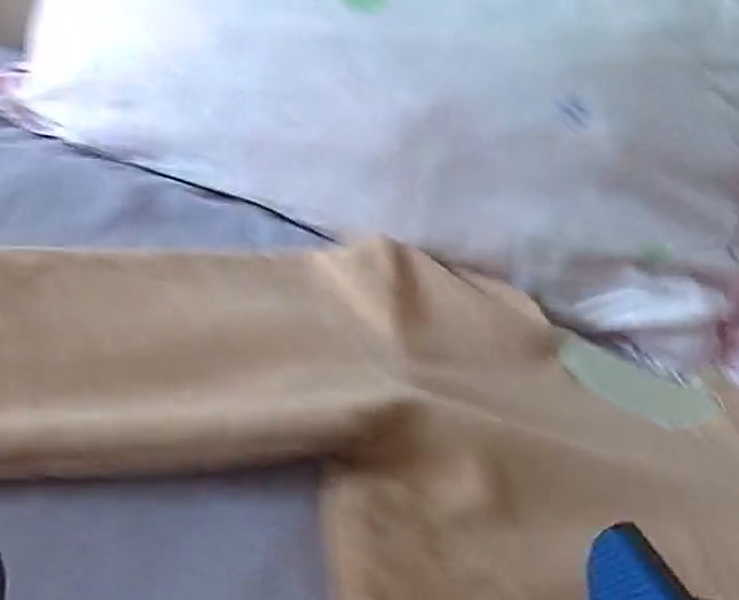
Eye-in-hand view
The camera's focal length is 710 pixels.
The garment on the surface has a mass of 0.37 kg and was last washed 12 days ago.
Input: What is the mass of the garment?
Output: 0.37 kg
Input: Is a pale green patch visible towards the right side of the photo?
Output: Yes, a pale green patch shows just below the edge of the white item.
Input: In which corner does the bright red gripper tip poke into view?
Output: Lower right, but it's blue, not red.
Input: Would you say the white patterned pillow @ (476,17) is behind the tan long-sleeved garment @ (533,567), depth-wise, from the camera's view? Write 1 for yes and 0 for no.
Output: 1
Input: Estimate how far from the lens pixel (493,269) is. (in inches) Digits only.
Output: 16.4
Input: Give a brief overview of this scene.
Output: A tan garment lies on a grey surface with one sleeve stretched out to the left. A large white item with faint coloured markings lies above it, and the picture is rather blurry.
